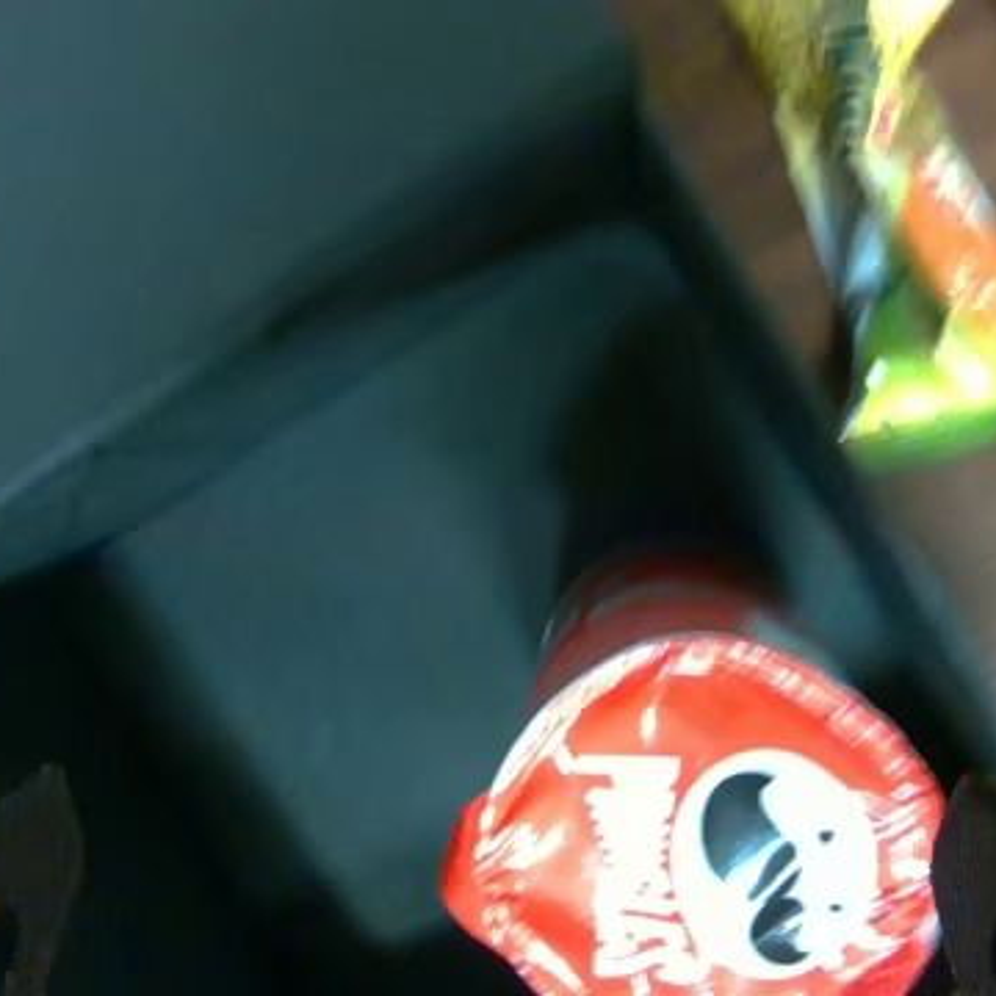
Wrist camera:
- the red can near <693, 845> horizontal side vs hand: right
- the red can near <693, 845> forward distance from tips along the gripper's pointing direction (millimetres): 29
